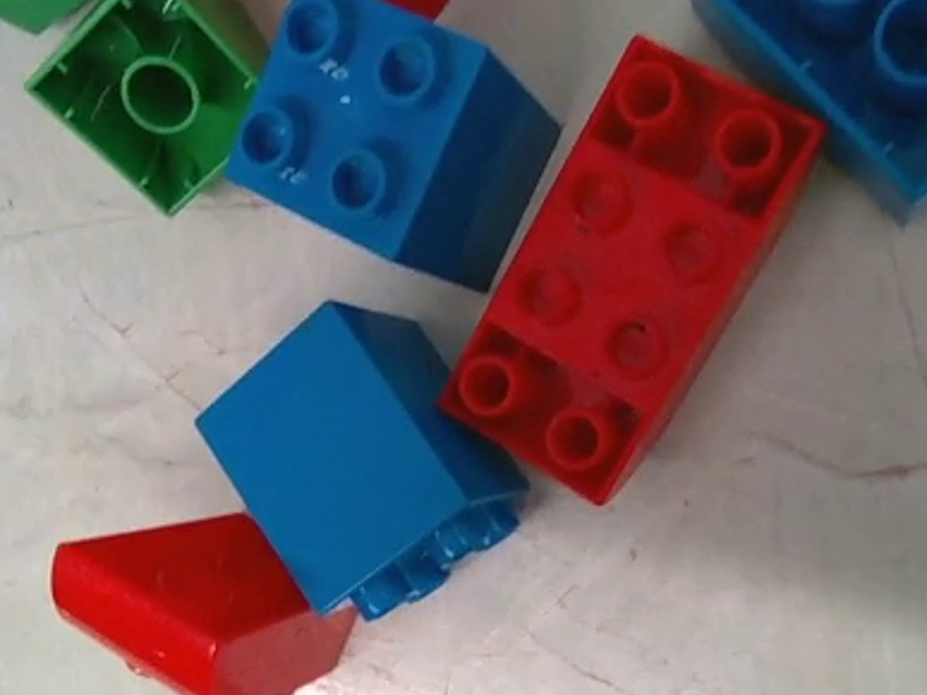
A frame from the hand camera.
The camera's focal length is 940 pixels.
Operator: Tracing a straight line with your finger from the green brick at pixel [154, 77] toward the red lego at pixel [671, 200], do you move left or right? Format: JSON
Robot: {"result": "right"}
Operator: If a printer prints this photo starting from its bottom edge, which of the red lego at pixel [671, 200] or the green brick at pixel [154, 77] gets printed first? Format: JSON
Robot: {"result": "the red lego"}
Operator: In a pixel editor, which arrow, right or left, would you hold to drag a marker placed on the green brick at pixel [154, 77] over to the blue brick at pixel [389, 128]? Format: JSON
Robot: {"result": "right"}
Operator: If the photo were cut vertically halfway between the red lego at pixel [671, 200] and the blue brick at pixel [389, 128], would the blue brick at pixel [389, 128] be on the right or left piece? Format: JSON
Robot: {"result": "left"}
